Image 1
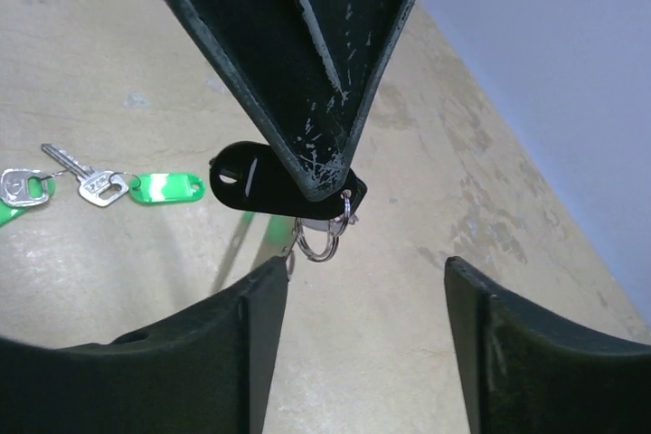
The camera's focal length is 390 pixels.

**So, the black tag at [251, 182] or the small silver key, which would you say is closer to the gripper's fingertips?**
black tag

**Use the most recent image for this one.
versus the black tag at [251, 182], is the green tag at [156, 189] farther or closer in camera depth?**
farther

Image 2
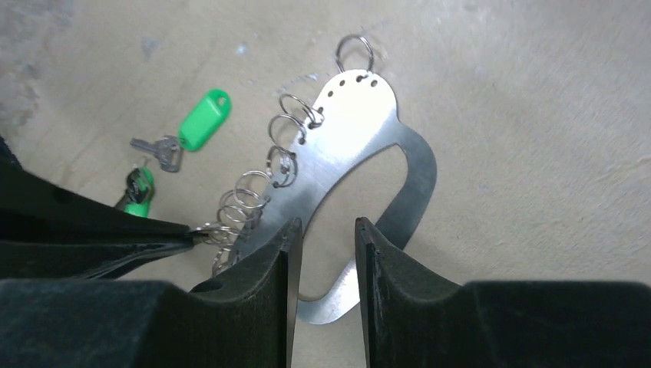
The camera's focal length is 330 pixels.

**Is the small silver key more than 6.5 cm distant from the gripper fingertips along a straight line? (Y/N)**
Y

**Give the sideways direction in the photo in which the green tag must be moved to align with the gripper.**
right

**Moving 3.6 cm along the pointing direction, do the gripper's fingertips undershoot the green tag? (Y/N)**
Y

